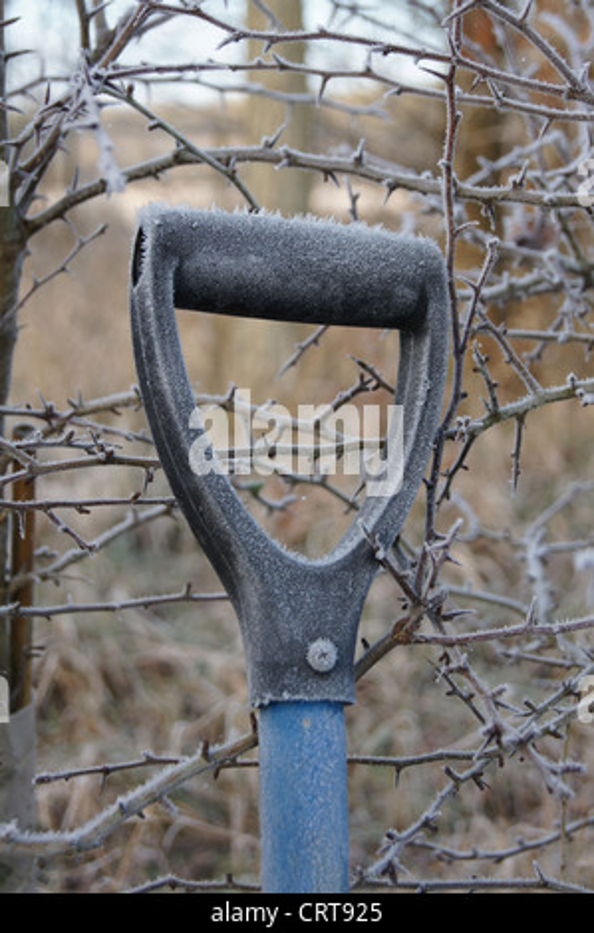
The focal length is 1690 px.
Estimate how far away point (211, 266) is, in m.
0.66
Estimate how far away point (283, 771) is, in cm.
64.0
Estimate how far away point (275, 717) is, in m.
0.65
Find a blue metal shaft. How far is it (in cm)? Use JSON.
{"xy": [302, 799], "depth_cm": 63.6}
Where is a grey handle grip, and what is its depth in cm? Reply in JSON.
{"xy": [298, 296], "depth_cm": 67.6}
